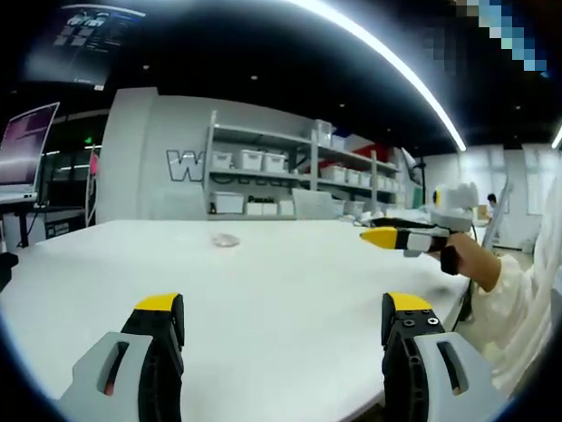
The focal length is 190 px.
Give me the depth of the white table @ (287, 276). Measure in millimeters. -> About 320mm.
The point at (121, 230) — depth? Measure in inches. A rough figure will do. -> Roughly 22in from the viewpoint.
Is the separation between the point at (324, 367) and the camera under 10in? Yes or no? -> yes
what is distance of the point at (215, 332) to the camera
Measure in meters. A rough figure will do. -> Roughly 0.15m from the viewpoint.
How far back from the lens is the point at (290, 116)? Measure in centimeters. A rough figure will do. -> About 345cm.
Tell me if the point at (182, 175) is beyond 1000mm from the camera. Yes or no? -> yes
